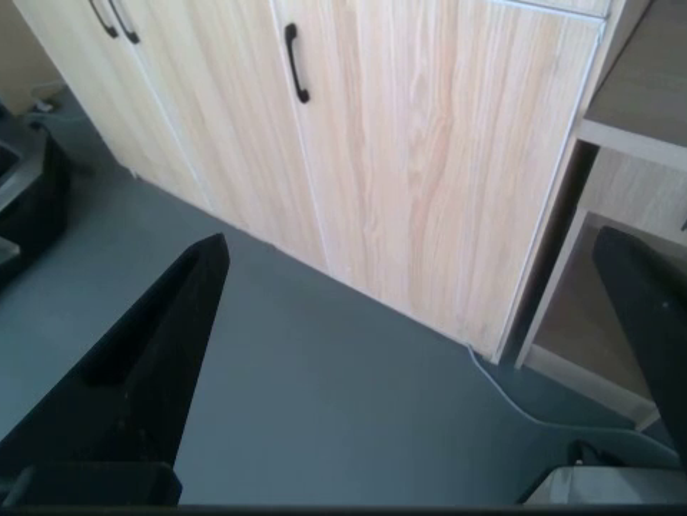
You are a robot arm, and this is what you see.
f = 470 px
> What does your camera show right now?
My gripper is open above a grey floor, facing a row of light wood cabinets with black handles, with a pale cable on the floor and a shelving unit to the right.
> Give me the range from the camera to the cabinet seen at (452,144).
around 64.2 centimeters
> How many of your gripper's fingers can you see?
I can see two gripper fingers.
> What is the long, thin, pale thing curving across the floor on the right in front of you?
It looks like a cable.
